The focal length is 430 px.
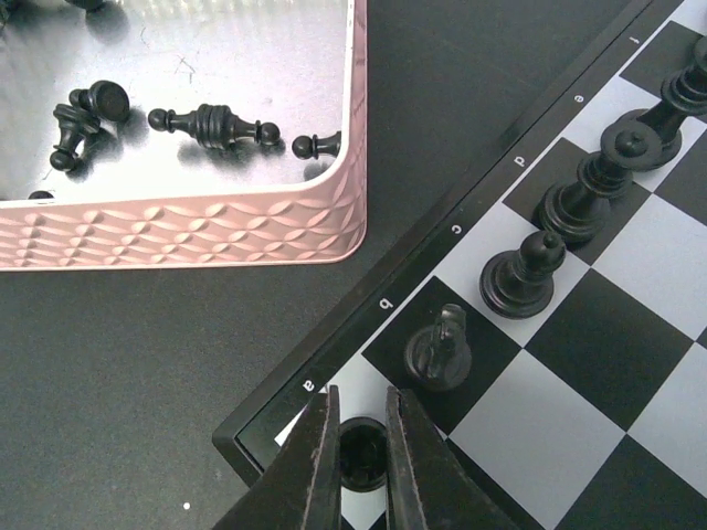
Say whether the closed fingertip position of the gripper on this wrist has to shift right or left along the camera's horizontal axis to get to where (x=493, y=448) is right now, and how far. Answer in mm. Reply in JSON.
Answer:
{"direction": "right", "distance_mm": 34}

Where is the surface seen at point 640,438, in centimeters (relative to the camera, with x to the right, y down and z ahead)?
(7.3, 4.3, 10.7)

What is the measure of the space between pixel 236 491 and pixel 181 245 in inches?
3.00

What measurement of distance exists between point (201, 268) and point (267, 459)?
70 millimetres

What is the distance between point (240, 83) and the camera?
17.7cm

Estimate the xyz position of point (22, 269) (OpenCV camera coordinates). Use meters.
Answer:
(-0.121, 0.001, 0.159)

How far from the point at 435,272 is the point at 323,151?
0.058 metres

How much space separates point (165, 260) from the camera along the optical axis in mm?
148

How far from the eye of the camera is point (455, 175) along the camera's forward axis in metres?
0.155

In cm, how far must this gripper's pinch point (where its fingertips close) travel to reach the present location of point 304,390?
2.9

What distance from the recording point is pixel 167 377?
14.1 cm

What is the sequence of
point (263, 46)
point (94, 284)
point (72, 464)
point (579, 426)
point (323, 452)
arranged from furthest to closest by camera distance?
point (263, 46)
point (94, 284)
point (72, 464)
point (579, 426)
point (323, 452)

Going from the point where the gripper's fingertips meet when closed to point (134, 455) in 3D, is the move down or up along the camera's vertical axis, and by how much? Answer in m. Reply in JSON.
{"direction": "down", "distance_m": 0.026}

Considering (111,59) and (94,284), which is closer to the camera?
(94,284)

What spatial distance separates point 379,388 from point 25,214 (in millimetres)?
107

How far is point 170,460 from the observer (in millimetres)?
132

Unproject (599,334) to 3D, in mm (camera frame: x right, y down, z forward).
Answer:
(68, 18, 117)

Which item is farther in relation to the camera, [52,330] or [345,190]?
[52,330]

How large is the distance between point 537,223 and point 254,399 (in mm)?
98

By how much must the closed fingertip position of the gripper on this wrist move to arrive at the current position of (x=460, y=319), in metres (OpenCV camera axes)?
(0.022, -0.022, -0.001)

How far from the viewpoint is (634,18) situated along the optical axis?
0.152 metres

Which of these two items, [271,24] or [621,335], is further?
[271,24]

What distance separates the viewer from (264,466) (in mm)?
115

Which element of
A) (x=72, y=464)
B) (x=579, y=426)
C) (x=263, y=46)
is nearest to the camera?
(x=579, y=426)

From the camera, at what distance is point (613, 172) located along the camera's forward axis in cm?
9.9

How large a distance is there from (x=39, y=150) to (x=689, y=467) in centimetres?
24.3

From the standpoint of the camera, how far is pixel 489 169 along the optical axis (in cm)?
13.9
